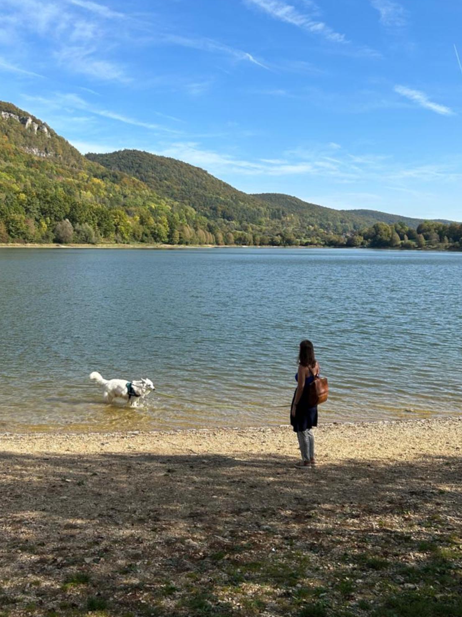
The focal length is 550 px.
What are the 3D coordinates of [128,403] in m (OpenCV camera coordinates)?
(-2.92, 2.71, 16.00)

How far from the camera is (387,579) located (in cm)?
625

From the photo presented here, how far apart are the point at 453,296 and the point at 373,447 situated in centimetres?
4129

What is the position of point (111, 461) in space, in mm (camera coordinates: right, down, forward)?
(-2350, 3006, 11110)

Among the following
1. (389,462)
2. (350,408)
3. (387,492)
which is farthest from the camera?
(350,408)

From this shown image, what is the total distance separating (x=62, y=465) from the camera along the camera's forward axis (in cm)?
1069

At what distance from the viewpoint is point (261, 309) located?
129 ft

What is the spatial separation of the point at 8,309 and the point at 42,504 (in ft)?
95.7

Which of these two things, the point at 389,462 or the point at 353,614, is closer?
the point at 353,614

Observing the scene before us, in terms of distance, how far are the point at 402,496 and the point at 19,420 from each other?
10116 mm

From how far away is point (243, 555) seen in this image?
22.6ft

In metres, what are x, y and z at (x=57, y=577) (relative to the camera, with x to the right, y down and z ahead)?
(-1.90, 2.93, 6.27)

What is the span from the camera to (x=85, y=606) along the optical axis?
5.69m

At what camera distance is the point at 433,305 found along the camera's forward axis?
4252 centimetres

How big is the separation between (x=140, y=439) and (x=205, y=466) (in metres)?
2.79

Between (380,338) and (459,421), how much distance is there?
12715 millimetres

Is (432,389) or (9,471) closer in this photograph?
(9,471)

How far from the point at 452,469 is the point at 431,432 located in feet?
10.0

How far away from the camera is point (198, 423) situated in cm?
1479

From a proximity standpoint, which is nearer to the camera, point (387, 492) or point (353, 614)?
point (353, 614)

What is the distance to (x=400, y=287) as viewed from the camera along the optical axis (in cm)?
5953

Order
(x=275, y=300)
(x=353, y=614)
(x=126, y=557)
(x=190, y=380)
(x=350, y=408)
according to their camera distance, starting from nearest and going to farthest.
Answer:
(x=353, y=614) < (x=126, y=557) < (x=350, y=408) < (x=190, y=380) < (x=275, y=300)

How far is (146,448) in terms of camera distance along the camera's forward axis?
12.2 metres
